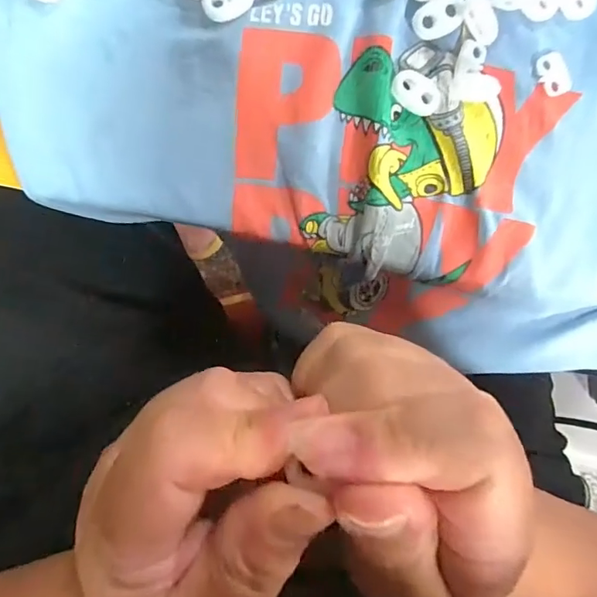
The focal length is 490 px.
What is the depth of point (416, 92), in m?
0.209
